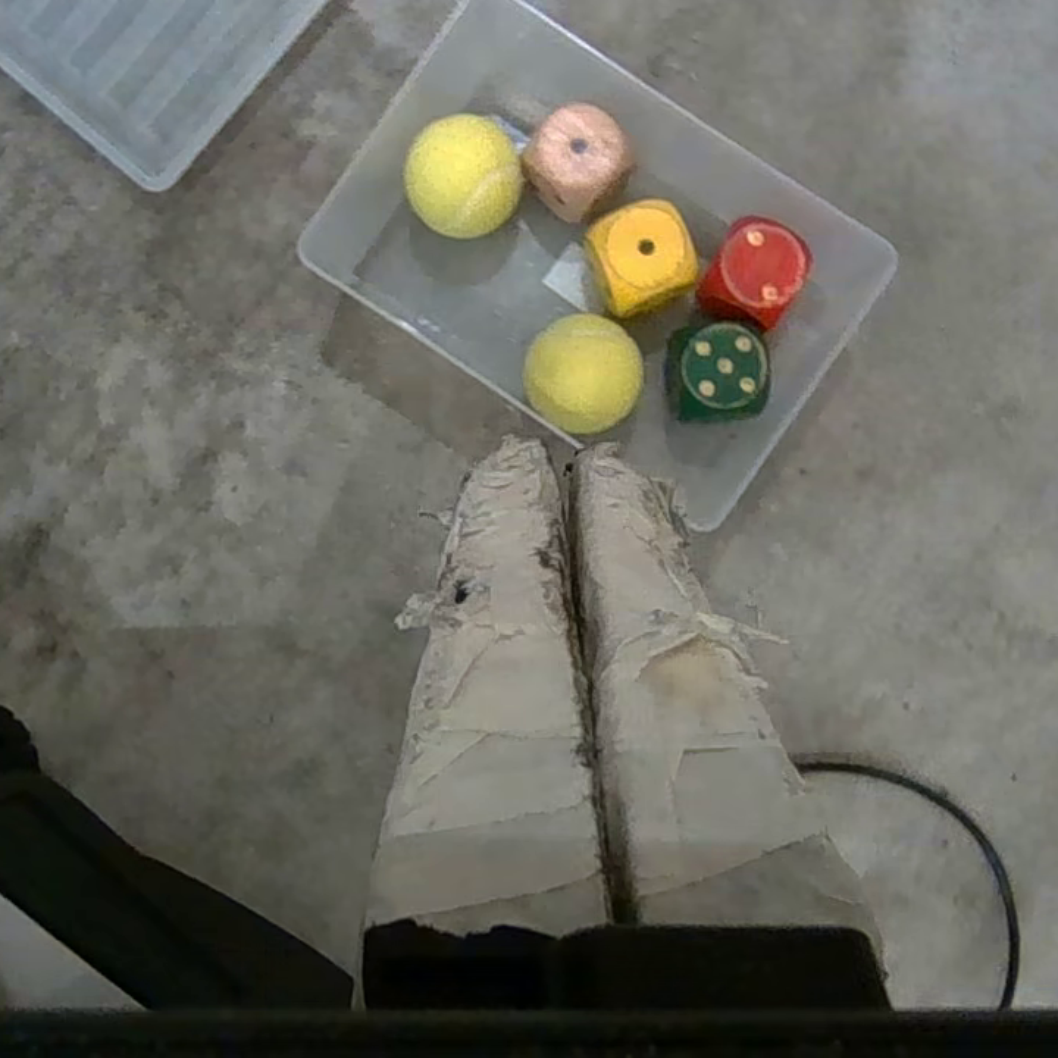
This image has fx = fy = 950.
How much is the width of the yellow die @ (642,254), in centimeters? 5.4 centimeters.
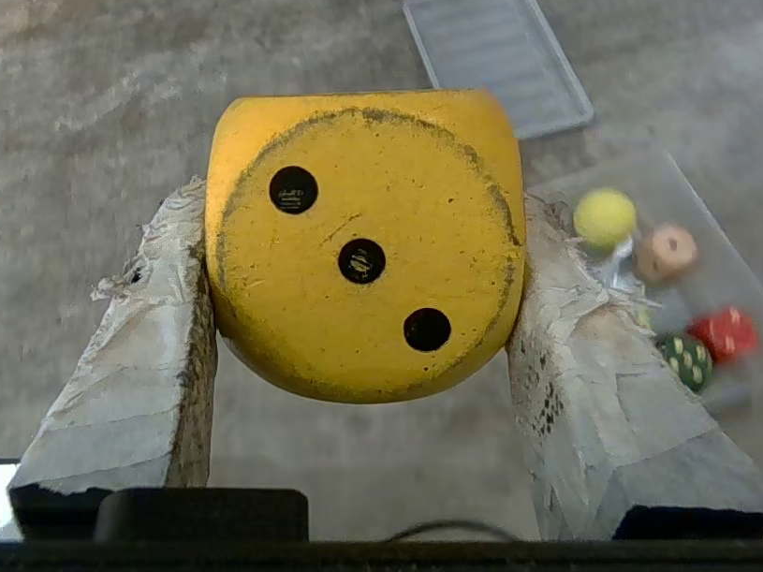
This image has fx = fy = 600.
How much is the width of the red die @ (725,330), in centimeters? 5.5 centimeters.
